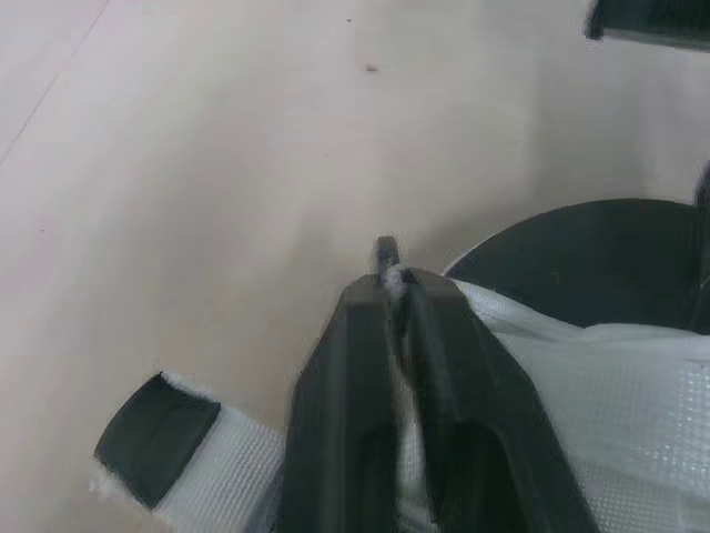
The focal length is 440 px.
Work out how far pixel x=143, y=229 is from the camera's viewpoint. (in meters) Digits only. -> 0.13
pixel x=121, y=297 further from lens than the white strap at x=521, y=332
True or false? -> True
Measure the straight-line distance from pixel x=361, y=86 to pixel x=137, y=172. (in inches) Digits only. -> 3
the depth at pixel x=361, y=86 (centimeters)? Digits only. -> 15
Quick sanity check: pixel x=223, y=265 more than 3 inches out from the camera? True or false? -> True
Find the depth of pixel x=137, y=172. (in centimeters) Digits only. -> 14
